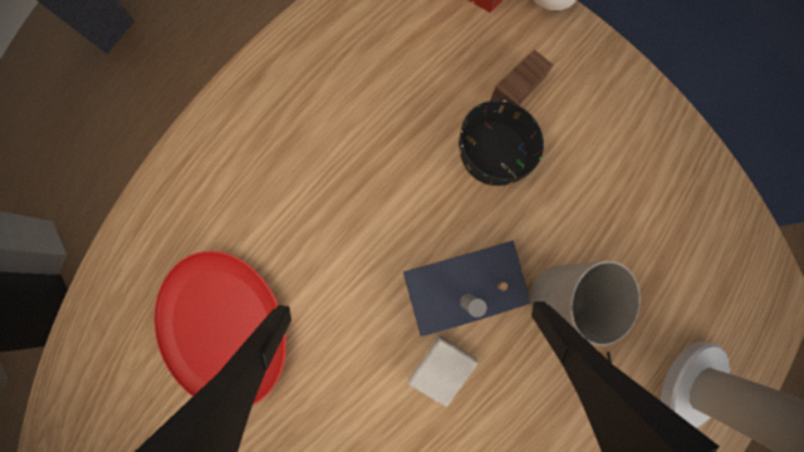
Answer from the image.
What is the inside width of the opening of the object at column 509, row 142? about 0.063 metres
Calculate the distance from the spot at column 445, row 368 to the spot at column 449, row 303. about 0.049 metres
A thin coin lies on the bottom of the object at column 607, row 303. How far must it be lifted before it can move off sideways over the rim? about 0.078 metres
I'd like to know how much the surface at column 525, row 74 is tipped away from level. about 0°
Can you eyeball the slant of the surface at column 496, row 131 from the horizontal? about 0°
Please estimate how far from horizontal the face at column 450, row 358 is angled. about 0°
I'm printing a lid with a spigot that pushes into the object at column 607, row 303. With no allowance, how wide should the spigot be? about 0.050 metres
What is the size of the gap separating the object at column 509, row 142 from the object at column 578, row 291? about 0.071 metres
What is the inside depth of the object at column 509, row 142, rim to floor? about 0.032 metres
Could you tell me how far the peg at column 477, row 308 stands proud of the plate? about 0.043 metres
